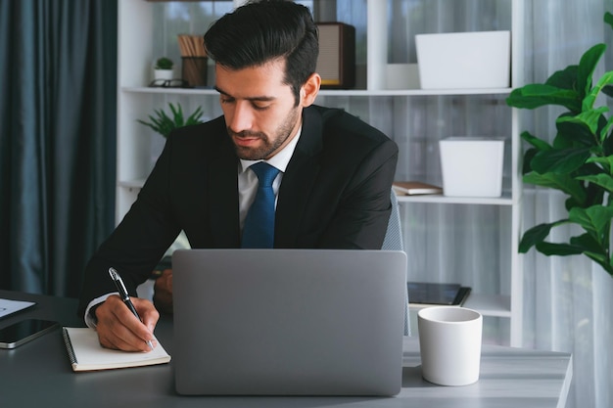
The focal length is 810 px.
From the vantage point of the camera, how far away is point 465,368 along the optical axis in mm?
1229

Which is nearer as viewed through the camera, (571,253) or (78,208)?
(571,253)

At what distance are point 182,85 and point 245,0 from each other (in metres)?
0.47

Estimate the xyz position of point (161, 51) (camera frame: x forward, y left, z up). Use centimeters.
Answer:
(342, 62, 65)

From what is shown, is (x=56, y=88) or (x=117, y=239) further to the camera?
(x=56, y=88)

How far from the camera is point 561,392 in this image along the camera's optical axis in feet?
4.00

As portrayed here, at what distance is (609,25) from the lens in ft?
8.98

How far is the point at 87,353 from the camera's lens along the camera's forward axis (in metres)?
1.36

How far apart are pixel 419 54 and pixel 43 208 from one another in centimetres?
162

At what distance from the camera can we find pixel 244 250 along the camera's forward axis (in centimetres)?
115

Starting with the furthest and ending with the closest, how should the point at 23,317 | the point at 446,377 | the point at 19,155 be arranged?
the point at 19,155, the point at 23,317, the point at 446,377

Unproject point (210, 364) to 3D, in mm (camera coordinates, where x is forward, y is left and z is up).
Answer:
(1179, 141, -235)

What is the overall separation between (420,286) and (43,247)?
151 cm

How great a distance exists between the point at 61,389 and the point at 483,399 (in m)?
0.63

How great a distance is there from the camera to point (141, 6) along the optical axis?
3.27 metres

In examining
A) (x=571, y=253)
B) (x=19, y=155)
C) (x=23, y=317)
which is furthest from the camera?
(x=19, y=155)

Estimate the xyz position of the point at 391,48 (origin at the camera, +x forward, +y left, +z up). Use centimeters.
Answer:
(310, -33, 60)

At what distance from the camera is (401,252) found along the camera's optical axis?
115 centimetres

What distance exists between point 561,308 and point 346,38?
50.3 inches

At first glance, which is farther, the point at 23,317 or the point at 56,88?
the point at 56,88

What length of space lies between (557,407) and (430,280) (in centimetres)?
199

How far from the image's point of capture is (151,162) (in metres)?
3.40

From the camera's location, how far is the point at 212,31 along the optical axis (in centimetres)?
171
